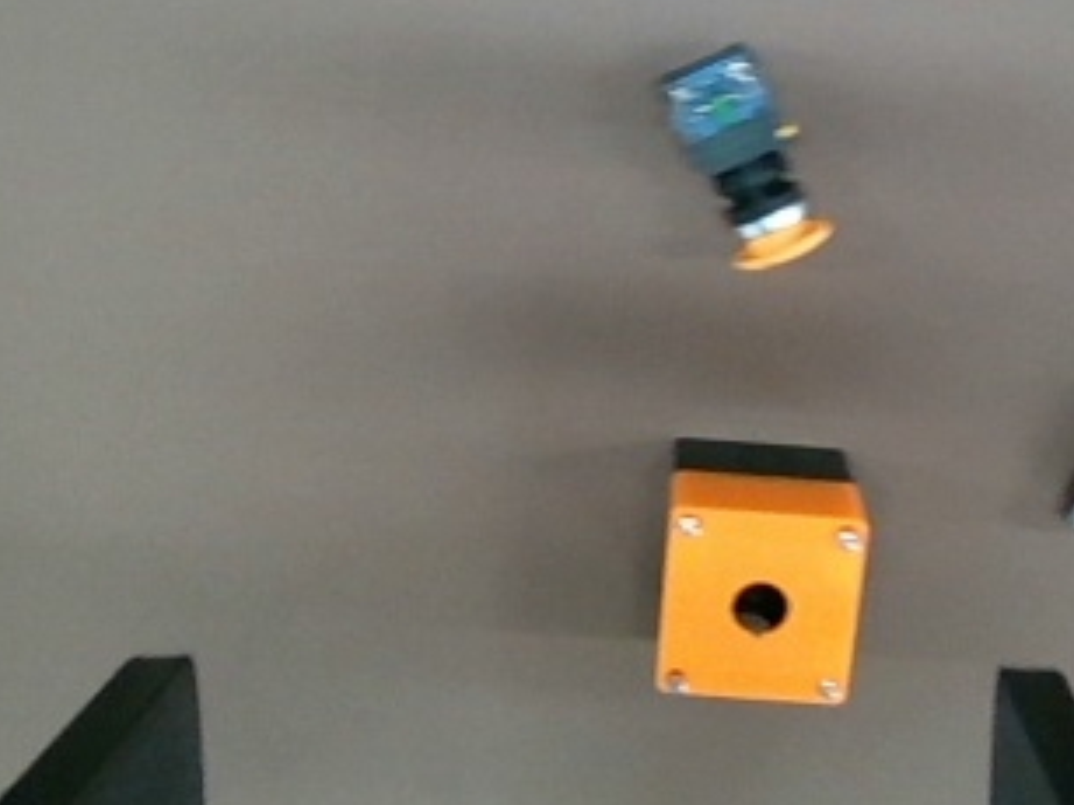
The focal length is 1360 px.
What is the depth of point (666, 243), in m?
0.530
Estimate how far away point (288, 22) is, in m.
0.508
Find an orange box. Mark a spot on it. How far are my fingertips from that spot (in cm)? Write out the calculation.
Where the fingertips would meet: pixel (608, 701), depth ≈ 16.4 cm
Orange box: pixel (764, 575), depth ≈ 50.0 cm
Forward = object depth - fingertip depth = 50.0 - 16.4 = 33.6 cm
Right of the fingertips ≈ 3.5 cm
Down from the fingertips ≈ 7.6 cm
Total distance = sqrt(forward^2 + right^2 + down^2) = sqrt(33.6^2 + 3.5^2 + 7.6^2) = 34.6 cm
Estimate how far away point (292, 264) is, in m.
0.531
